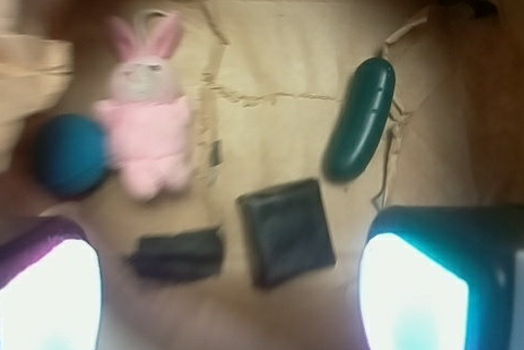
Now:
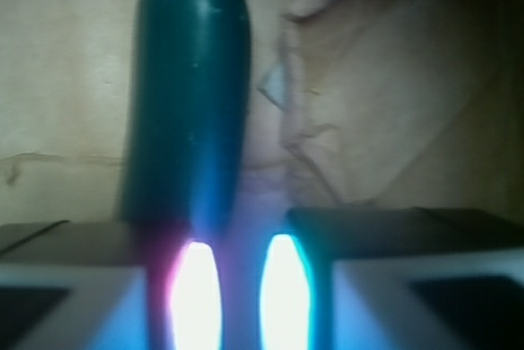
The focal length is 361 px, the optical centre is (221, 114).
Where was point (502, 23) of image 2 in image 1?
[460, 50]
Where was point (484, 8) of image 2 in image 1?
[452, 44]
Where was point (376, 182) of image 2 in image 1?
[413, 107]
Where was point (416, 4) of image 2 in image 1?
[426, 42]
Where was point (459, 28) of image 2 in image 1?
[442, 52]
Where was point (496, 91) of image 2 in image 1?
[458, 76]
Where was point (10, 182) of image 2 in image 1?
[275, 103]
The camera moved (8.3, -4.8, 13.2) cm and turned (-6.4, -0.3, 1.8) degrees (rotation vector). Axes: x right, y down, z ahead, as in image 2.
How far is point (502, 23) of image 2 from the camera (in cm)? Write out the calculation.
In image 1: (460, 50)
Lens distortion: too large to triangulate
Depth by eye ≈ 8.5 cm
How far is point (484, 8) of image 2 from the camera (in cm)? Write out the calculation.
In image 1: (452, 44)
Lens distortion: too large to triangulate
Depth by eye ≈ 8.6 cm
